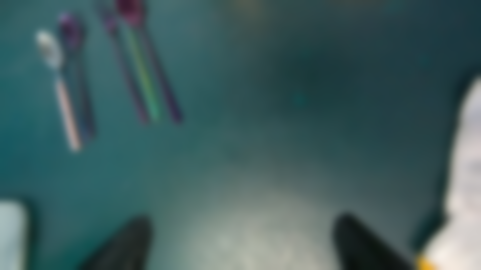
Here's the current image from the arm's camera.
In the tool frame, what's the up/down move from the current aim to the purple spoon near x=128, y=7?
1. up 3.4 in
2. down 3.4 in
1
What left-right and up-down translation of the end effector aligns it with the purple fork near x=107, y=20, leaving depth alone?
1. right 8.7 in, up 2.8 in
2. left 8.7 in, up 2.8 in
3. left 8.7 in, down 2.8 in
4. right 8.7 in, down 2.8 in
2
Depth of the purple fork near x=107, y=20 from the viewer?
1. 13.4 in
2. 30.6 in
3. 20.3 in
1
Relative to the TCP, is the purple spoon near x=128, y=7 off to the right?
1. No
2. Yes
1
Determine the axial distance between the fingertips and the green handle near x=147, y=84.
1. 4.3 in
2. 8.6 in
2
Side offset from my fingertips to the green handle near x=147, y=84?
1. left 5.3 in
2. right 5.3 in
1
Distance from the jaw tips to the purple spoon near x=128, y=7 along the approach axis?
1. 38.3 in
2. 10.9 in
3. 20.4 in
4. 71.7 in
2
